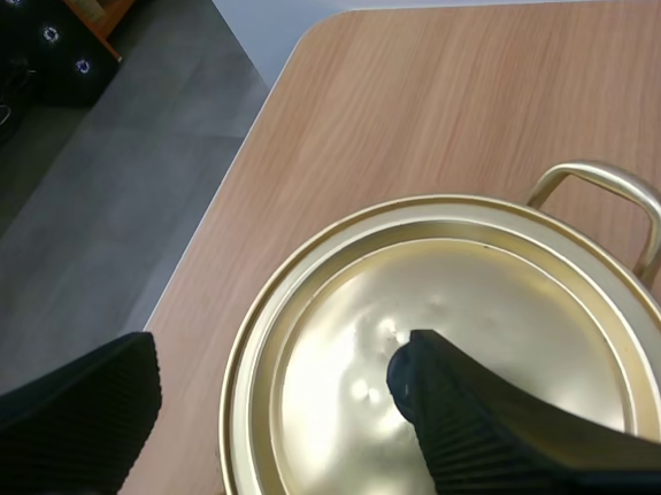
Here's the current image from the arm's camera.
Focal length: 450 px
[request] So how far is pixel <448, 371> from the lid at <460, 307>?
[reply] ~9.6 cm
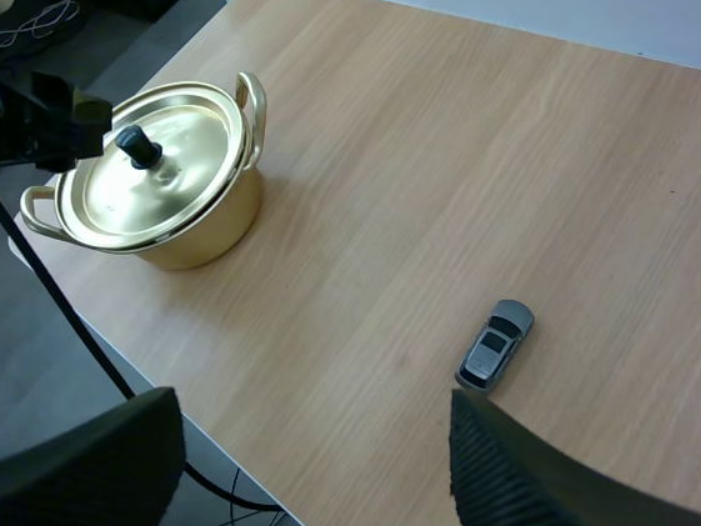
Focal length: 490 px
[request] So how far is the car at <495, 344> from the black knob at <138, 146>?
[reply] ~29.9 cm
